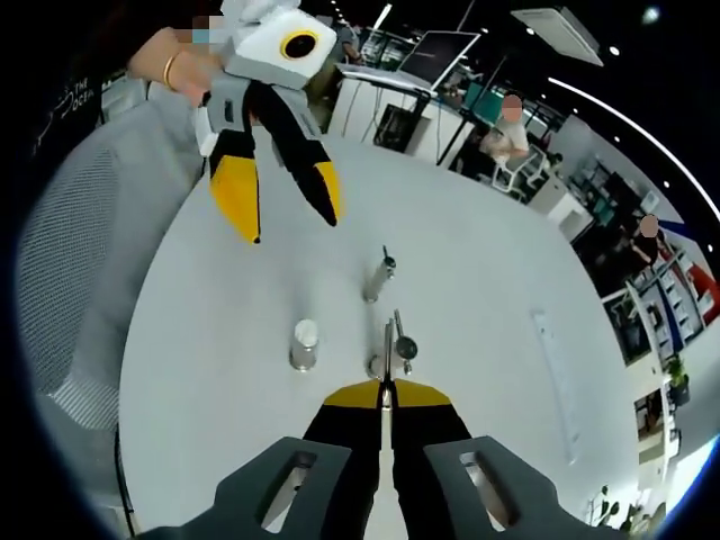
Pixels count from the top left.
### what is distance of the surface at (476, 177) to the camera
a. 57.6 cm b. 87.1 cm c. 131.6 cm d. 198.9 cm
d

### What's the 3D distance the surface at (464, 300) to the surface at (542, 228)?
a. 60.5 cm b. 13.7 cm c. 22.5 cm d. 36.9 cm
a

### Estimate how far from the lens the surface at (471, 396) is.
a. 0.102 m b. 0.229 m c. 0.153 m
b

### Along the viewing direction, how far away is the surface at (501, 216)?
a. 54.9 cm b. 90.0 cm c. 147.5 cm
a

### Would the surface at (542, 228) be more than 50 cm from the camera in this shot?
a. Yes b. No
a

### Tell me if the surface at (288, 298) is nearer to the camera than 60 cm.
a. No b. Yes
b

